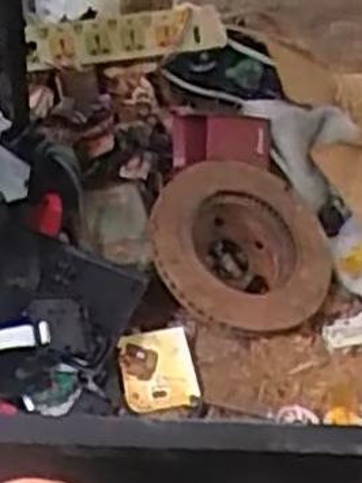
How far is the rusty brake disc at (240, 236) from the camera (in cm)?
126.2
